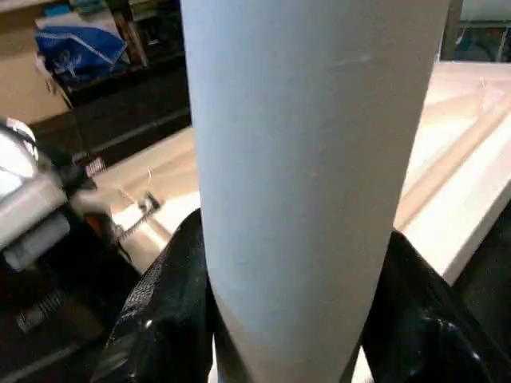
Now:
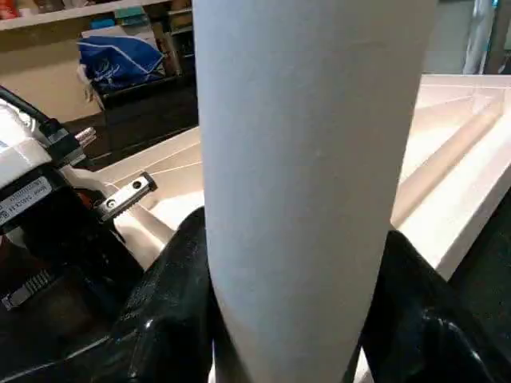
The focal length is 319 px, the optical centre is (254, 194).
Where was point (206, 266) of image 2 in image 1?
on the gripper
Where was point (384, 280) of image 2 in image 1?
on the gripper
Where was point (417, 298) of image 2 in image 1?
on the gripper
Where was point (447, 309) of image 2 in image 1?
on the gripper
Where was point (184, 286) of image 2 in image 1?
on the gripper
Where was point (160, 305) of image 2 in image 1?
on the gripper
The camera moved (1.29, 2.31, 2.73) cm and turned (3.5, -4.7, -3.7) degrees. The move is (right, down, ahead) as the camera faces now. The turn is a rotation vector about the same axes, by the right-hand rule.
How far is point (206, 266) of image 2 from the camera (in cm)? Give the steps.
In image 1: it moves with the camera, so can't triangulate
Depth by eye ≈ 7.1 cm
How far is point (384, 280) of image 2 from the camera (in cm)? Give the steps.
In image 1: it moves with the camera, so can't triangulate
Depth by eye ≈ 7.1 cm
